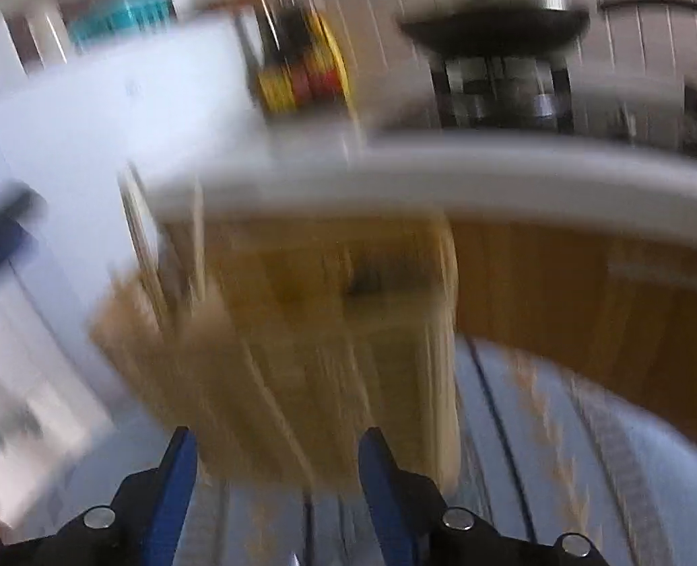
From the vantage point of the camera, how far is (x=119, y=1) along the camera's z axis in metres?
0.547

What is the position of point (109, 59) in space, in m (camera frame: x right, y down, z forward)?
(-0.333, -0.353, 0.487)

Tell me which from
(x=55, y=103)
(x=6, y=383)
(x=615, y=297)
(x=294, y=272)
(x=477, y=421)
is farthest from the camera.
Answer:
(x=6, y=383)

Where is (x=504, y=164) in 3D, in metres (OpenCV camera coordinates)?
(0.142, -0.108, 0.349)

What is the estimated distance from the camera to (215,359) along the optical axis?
19.2 cm

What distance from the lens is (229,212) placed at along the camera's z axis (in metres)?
0.529

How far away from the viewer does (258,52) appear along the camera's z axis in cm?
78.0

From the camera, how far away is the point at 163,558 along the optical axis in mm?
66

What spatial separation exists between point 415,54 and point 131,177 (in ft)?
2.111

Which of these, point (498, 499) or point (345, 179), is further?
point (345, 179)

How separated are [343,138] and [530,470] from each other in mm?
421

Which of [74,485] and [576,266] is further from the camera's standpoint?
[576,266]

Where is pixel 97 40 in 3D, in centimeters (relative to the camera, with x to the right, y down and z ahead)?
(-44.8, -49.6, 60.1)

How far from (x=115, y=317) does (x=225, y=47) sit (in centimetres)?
69.2

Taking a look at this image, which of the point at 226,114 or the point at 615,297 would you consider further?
the point at 226,114

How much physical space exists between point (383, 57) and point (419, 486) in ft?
3.128

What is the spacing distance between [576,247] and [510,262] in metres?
0.075

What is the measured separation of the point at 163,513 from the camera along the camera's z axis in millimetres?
73

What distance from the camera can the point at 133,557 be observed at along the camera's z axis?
5.7 cm

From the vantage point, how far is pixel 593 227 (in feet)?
1.119

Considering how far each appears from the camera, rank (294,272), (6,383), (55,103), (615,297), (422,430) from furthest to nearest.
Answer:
(6,383)
(55,103)
(615,297)
(294,272)
(422,430)

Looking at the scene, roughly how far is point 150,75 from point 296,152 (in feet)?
1.014

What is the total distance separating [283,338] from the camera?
17.6 centimetres
